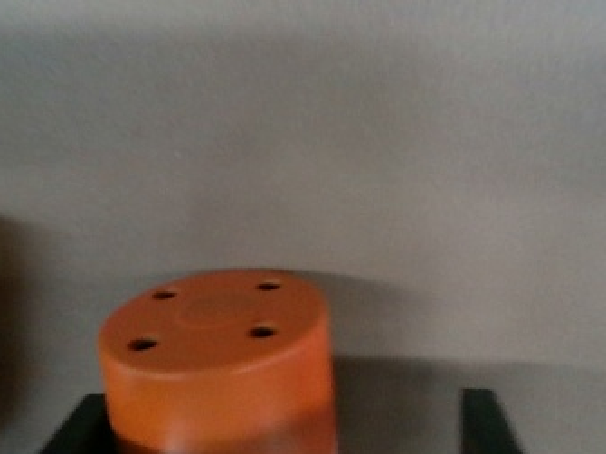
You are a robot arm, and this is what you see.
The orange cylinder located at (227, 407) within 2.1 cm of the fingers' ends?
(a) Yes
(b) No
(b) No
